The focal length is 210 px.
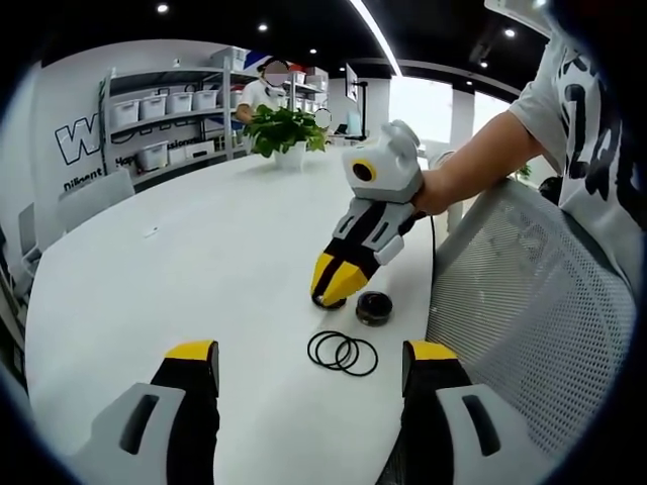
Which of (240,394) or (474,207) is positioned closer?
(240,394)

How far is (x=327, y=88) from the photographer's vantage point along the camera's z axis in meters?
3.74

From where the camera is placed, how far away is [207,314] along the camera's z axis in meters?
0.23

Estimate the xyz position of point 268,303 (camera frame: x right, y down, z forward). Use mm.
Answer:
(-64, 72, 257)

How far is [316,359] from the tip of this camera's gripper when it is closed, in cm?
9.6

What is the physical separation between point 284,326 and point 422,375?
0.596 feet

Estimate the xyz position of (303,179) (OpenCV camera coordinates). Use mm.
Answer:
(-58, -240, 746)

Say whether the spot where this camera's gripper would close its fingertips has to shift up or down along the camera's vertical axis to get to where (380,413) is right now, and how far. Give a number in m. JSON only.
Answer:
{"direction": "down", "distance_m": 0.090}

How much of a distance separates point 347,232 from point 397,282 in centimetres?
11.9

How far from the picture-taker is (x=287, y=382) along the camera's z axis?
0.17m

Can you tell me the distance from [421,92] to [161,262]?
5.88 meters

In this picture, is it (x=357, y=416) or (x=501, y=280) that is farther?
(x=501, y=280)

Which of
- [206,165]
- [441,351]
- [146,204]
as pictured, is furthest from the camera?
[206,165]

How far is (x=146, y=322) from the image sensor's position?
0.679ft

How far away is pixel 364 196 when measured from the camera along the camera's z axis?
0.25 m

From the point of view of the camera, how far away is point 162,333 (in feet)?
0.65

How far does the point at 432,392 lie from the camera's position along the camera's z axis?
0.189ft

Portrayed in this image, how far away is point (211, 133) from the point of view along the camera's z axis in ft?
7.80

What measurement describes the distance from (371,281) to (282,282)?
0.409 ft

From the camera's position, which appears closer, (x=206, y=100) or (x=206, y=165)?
(x=206, y=100)

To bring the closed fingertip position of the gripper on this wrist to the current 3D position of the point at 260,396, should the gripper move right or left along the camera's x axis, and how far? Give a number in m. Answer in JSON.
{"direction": "left", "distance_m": 0.058}

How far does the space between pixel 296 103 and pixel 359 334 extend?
4.10m

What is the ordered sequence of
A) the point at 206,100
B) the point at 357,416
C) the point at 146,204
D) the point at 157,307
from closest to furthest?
the point at 357,416 < the point at 157,307 < the point at 146,204 < the point at 206,100

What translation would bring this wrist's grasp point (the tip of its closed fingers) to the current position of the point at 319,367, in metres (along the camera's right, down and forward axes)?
(-0.003, 0.060, 0.071)

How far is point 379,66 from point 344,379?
607.3cm

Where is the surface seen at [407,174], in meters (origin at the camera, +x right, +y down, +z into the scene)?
(0.088, -0.071, 0.192)

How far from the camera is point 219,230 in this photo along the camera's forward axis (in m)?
0.42
